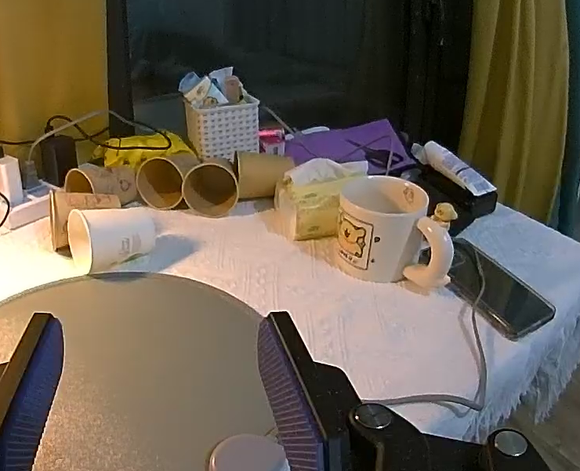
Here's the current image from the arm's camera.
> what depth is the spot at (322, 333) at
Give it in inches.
17.2 inches
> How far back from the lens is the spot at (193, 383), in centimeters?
36.4 centimeters
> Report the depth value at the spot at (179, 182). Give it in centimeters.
66.3 centimeters
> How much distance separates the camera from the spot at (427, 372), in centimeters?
39.5 centimeters
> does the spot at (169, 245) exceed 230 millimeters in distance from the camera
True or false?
true
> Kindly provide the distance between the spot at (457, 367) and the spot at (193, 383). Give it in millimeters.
227 millimeters
